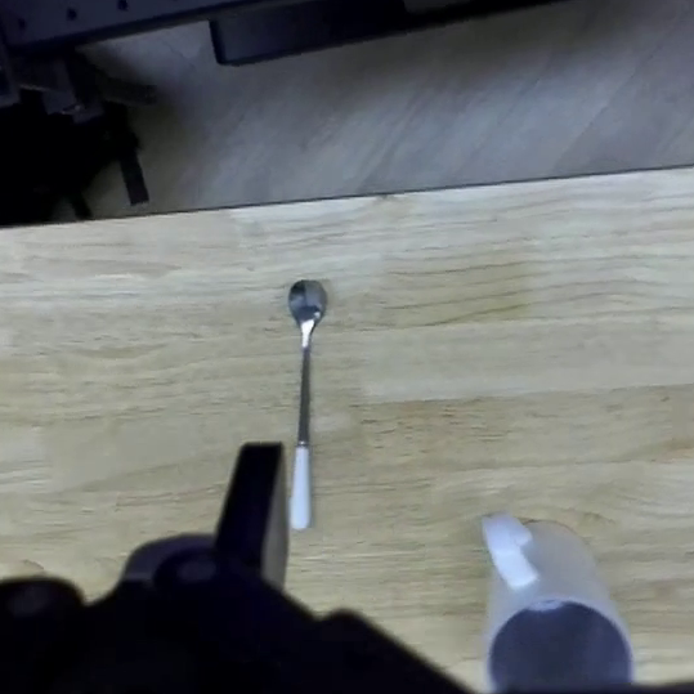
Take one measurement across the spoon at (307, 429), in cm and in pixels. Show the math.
Actual size ≈ 17.4 cm
Edges: (307, 280), (307, 527)
Size in pixels = 527 - 280 = 247 px
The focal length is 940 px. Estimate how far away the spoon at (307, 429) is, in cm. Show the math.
Distance from the camera = focal length × actual size / size in pixels = 940 × 17.4 / 247 = 66.2 cm
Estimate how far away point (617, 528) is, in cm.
64.3
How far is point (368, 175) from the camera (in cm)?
128.2
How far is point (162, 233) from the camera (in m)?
0.625
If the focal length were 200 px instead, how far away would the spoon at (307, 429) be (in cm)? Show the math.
Distance from the camera = focal length × actual size / size in pixels = 200 × 17.4 / 247 = 14.1 cm
